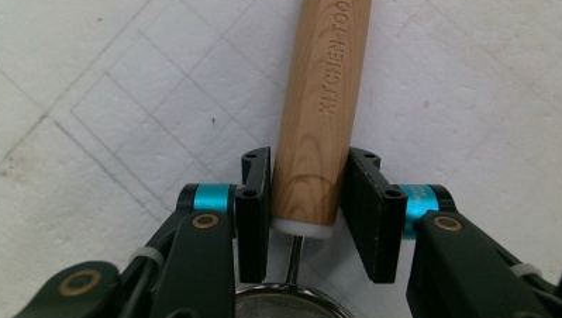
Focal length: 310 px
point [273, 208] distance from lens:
8 centimetres.
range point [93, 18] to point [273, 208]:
10 centimetres.
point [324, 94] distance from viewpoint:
8 centimetres.
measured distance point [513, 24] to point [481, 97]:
3 centimetres.
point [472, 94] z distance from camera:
11 centimetres.
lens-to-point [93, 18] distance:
12 centimetres.
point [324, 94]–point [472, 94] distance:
6 centimetres.
